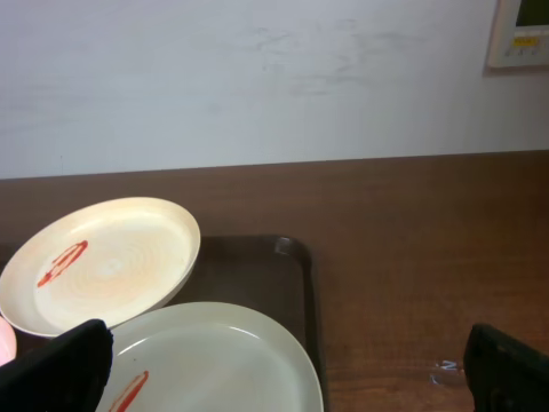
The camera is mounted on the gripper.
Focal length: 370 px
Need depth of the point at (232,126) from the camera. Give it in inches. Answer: It's roughly 23.6 in from the lens.
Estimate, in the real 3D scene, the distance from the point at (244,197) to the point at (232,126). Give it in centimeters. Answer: Straight line: 14.0 cm.
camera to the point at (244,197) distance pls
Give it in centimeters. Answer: 52.6 cm.
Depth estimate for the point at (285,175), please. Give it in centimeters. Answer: Somewhere near 57.8 cm.
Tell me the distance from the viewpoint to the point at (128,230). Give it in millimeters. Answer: About 435 mm.
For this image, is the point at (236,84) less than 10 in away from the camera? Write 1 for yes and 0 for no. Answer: 0
